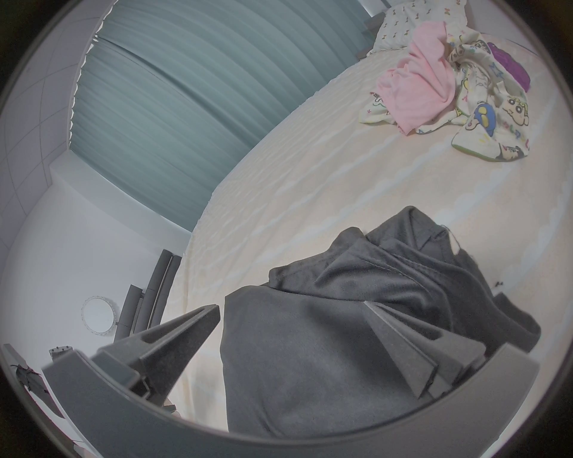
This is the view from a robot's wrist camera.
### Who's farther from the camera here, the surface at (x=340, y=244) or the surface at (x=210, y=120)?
The surface at (x=210, y=120)

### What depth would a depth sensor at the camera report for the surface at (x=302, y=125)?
53.9 centimeters

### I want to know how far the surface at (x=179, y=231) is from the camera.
211.6 centimeters

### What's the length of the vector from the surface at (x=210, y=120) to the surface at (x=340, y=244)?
160.2 centimeters

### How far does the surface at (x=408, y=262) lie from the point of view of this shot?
10.0 centimeters

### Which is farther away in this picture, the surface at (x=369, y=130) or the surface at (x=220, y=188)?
The surface at (x=220, y=188)

